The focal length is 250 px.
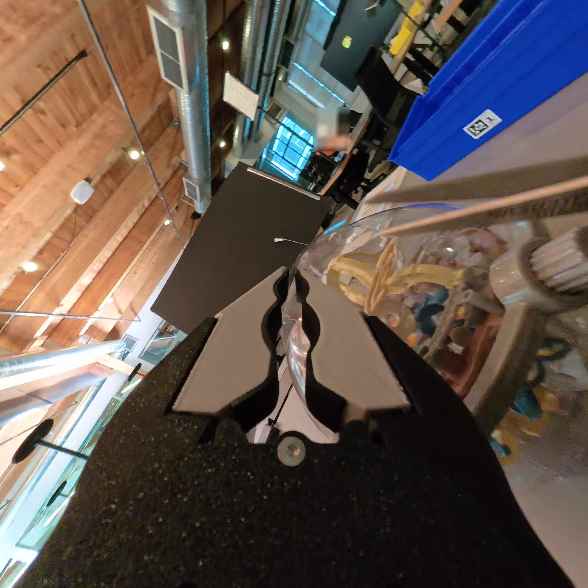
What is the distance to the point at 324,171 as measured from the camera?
102.65 inches

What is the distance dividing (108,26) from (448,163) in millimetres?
4009

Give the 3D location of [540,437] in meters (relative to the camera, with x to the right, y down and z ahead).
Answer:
(0.136, 0.080, 0.137)

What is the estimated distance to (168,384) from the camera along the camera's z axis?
2.74 inches

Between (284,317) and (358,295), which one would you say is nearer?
(358,295)

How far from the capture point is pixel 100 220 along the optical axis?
3.94 m

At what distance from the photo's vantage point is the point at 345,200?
105.85 inches

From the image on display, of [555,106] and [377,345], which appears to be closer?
[377,345]

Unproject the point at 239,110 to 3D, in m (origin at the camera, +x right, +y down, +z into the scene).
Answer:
(-0.507, -1.696, 2.275)

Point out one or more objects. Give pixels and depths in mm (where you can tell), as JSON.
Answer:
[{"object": "clear glass bowl", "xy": [397, 302]}, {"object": "worktop", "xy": [540, 133], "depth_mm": 323}]

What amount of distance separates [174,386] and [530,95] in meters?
0.55

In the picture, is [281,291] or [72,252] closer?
[281,291]

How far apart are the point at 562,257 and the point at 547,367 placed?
0.230ft

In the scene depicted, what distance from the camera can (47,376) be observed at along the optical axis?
408.3 centimetres

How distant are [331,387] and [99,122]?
4.31 meters

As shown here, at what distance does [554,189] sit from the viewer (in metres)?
0.13

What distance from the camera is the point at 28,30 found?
5.905 feet

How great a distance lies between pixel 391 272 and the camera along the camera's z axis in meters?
0.15
